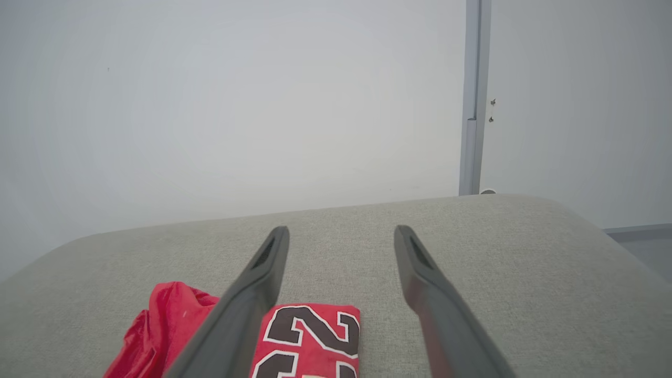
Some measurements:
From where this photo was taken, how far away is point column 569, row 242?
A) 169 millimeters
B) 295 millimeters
B
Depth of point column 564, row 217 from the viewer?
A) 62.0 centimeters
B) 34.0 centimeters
B
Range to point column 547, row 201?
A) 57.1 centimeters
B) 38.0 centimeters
B
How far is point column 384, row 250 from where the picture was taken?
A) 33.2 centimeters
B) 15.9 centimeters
A
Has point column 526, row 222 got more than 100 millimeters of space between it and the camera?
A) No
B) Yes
B
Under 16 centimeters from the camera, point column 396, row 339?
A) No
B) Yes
A
